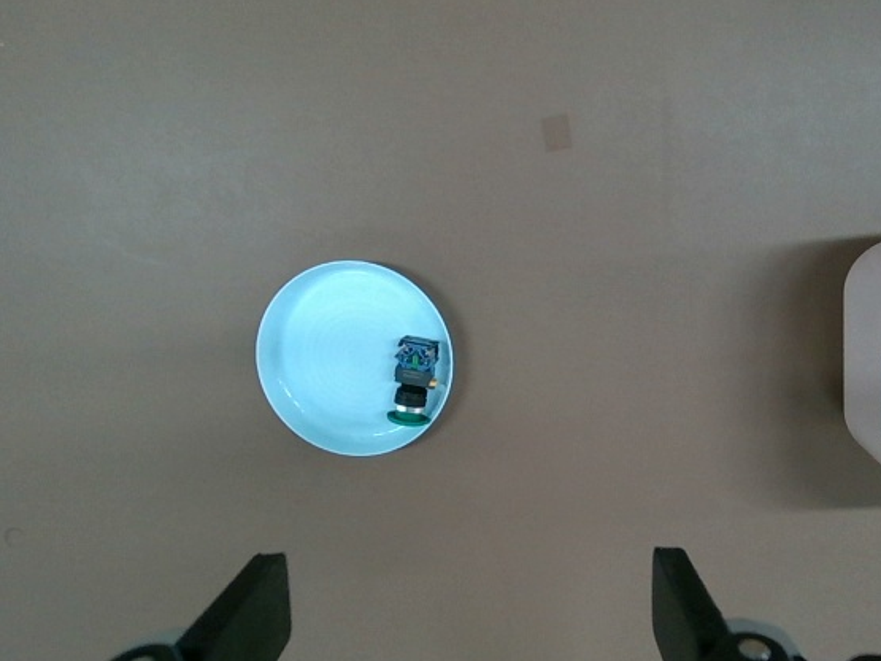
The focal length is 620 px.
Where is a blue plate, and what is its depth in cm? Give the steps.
Pixel: (337, 321)
Edge pixels: (288, 425), (422, 291)
Span in the image = √((422 − 288)² + (425 − 291)²) = 190 px
Physical span ≈ 18.3 cm
Distance from the camera = focal length × physical span / span in the image = 620 × 18.3 / 190 = 59.7 cm
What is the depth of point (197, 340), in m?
0.590
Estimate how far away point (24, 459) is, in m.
0.621
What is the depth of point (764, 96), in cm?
52.4
